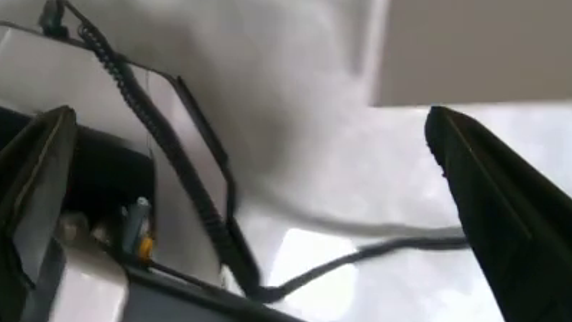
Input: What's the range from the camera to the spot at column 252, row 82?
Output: 77.7cm
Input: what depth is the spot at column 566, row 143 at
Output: 80.8cm
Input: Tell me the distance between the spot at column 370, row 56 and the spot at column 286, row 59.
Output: 13.4cm
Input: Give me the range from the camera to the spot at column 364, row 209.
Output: 82.0cm
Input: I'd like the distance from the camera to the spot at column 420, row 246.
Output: 83.5cm
